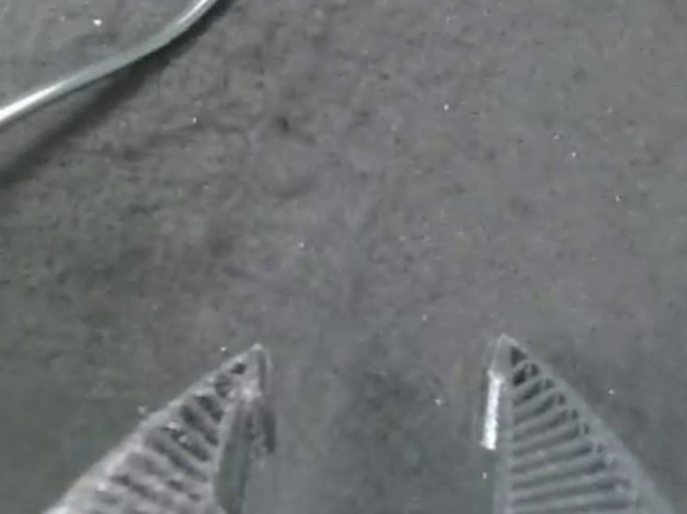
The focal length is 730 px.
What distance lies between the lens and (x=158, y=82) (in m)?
0.172

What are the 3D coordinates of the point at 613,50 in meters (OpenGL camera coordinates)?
(0.067, 0.051, -0.183)

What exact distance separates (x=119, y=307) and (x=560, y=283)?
0.321 feet

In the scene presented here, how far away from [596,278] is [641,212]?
2.0cm

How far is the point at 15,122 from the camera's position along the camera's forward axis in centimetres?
16.7

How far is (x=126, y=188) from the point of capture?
164 mm

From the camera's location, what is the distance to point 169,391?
153 mm

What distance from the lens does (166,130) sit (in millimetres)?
169

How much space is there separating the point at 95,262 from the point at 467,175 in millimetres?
86

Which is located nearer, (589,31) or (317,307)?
(317,307)

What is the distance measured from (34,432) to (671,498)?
0.134 m

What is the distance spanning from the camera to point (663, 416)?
0.522 ft

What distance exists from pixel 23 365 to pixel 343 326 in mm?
68

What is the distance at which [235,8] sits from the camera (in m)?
0.178

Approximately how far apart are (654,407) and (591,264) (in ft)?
0.112

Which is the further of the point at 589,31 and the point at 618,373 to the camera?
the point at 589,31

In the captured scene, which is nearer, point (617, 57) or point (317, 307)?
point (317, 307)

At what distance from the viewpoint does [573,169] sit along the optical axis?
0.173 metres

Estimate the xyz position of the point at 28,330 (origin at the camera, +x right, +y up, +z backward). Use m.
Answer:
(-0.067, -0.016, -0.155)

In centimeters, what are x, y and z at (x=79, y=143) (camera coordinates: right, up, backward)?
(-6.0, 2.6, -16.6)

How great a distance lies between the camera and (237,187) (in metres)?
0.166
